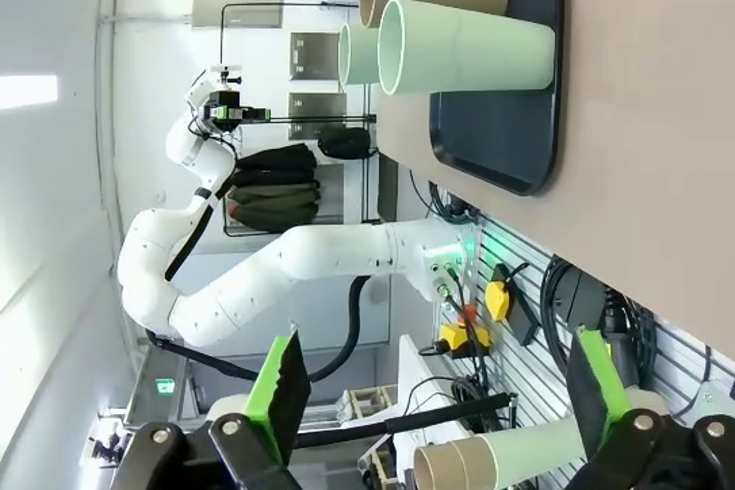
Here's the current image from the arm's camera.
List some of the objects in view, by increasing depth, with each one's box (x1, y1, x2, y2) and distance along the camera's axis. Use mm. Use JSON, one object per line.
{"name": "metal wall box", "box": [290, 32, 338, 80], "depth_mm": 4128}
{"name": "metal wall box", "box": [288, 92, 347, 141], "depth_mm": 4185}
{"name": "green exit sign", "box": [156, 379, 175, 397], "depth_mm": 4211}

